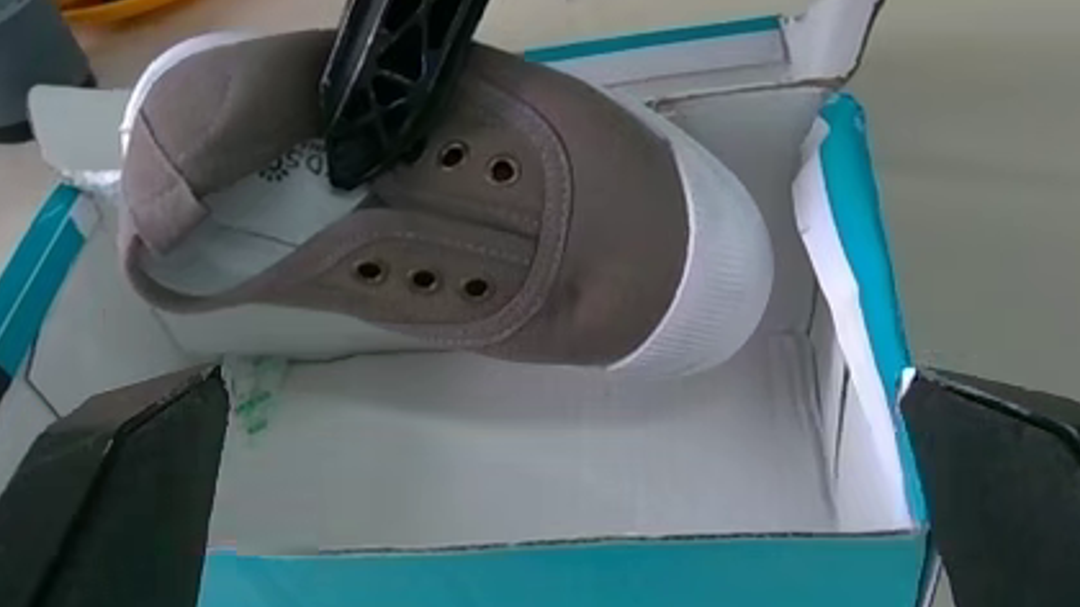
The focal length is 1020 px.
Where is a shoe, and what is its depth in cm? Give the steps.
Position in the image: (561, 227)
Endpoints: (127, 149), (766, 243)
Span in pixels = sqrt((766 - 127)**2 + (243 - 149)**2) = 646 px
Real span ~ 14.6 cm
Depth = focal length * real span / span in pixels = 1020 * 14.6 / 646 = 23.1 cm
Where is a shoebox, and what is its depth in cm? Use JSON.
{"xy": [520, 579], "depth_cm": 18.6}
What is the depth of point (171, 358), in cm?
30.9
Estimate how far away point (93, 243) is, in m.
0.283
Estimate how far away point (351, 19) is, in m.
0.211
